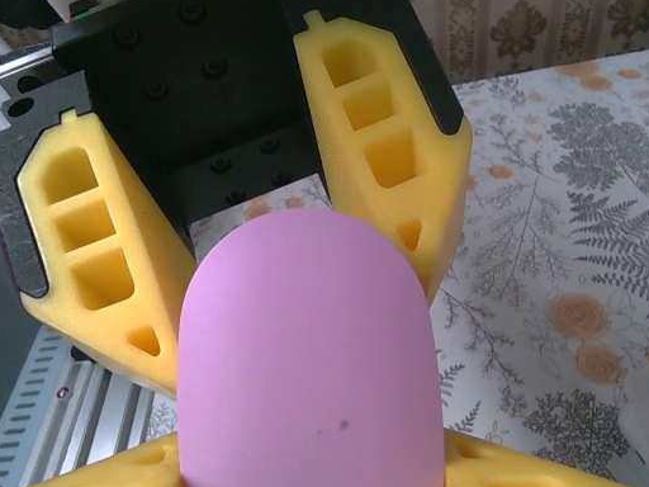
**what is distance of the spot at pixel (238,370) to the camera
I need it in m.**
Roughly 0.072 m from the viewpoint.

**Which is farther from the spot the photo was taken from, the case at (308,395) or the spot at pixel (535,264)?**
Looks like the spot at pixel (535,264).

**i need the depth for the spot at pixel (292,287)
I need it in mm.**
About 76 mm from the camera.

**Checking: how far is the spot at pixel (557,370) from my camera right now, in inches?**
Close to 13.2 in.

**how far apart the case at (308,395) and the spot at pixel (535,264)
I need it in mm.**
approx 372 mm

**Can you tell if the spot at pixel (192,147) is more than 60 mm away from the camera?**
yes

